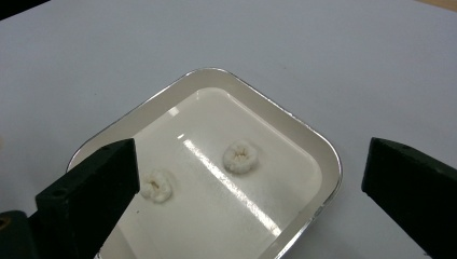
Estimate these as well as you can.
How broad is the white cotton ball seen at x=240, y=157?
0.023 m
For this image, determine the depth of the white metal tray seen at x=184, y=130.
0.194 m
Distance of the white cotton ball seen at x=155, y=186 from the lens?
0.163 m
